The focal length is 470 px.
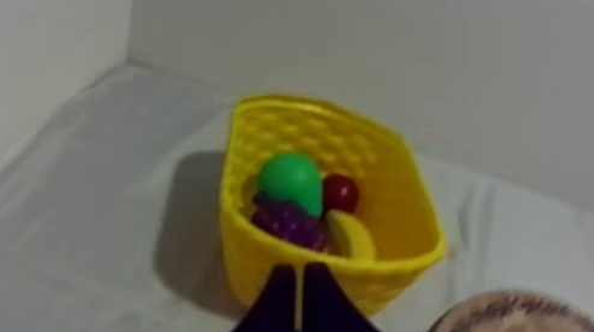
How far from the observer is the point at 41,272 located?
1.226ft

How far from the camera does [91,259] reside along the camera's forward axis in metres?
0.401

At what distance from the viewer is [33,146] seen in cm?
51.2

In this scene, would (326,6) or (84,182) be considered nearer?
(84,182)

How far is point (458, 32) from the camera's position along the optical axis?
2.001 feet

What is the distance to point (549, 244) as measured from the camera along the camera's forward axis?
582 millimetres

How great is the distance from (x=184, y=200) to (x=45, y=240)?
6.19 inches

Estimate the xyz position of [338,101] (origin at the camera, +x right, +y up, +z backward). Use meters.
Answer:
(0.063, 0.097, -0.700)

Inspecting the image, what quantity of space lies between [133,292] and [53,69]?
0.324 meters

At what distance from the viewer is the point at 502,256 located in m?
0.539

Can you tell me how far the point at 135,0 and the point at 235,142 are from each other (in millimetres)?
390

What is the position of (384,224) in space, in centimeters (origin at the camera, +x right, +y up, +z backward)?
(8.9, -6.0, -47.1)

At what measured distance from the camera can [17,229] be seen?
40.5 centimetres

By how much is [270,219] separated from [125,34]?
0.458 metres

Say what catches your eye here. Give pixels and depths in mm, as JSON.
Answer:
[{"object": "small red fruit", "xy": [340, 193], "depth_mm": 511}, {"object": "pale wall", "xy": [428, 36], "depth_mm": 623}, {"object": "banana", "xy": [352, 238], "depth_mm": 447}, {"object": "green pear", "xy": [289, 181], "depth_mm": 467}, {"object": "yellow basket", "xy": [256, 263], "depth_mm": 344}]

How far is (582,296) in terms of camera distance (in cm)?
50.8

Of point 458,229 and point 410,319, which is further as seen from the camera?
point 458,229

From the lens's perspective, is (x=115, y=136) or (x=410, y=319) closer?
(x=410, y=319)
